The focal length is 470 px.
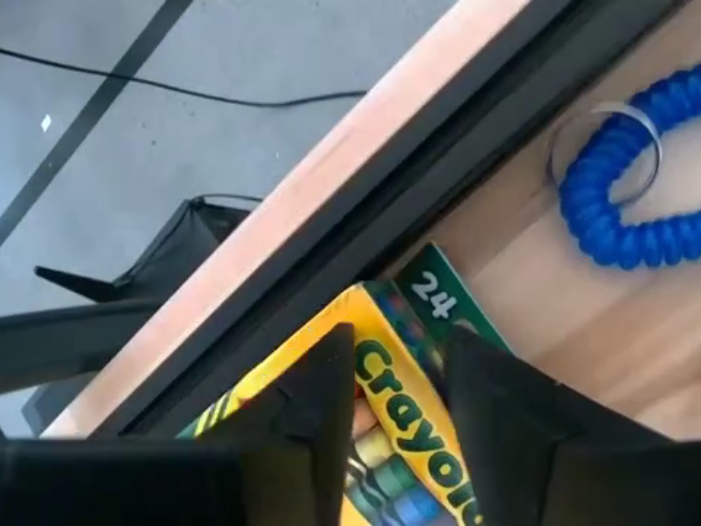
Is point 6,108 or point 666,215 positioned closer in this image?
point 666,215

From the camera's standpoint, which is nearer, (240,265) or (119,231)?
(240,265)

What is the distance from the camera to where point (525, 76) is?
0.106 m

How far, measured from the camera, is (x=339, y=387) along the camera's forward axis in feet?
0.260

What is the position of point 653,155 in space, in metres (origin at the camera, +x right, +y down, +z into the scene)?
(0.072, -0.026, 0.111)

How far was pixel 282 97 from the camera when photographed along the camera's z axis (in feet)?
3.719

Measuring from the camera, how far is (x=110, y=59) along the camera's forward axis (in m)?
1.370

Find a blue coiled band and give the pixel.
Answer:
[688, 164]

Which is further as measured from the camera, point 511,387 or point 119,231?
point 119,231

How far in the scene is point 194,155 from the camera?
1.235 metres

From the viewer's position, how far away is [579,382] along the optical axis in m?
0.116

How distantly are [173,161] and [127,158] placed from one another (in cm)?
16.5

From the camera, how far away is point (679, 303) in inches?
4.24

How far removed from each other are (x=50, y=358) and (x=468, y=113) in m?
0.182

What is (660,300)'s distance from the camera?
10.9cm

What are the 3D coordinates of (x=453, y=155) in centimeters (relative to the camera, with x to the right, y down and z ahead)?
(2.4, -2.5, 11.1)

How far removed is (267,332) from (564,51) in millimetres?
101

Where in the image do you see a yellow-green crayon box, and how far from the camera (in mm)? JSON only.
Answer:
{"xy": [403, 427], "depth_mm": 106}

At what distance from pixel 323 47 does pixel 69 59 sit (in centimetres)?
87.2
